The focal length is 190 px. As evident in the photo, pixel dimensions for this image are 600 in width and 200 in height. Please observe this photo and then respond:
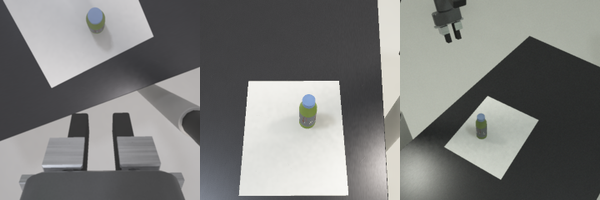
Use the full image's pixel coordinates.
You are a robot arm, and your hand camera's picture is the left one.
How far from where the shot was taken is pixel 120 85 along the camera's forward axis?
0.536 m

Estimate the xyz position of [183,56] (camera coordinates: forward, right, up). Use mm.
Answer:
(518, 225, 117)

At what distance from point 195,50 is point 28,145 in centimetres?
141.1

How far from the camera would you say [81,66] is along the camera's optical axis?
52.5 cm

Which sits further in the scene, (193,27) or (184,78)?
(184,78)

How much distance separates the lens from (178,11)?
1.622 feet

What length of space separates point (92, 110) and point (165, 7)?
3.471 feet

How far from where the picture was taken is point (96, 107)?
1472mm

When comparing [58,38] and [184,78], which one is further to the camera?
[184,78]

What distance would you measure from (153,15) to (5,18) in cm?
38.2

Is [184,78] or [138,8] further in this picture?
[184,78]

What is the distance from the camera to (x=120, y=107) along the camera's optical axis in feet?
4.823

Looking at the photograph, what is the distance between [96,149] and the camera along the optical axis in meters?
1.546

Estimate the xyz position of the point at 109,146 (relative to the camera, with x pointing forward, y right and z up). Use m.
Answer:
(1.541, 0.078, -0.376)

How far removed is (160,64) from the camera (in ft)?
1.716

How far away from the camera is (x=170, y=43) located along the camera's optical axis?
512 millimetres

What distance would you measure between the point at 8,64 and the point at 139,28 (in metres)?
0.367
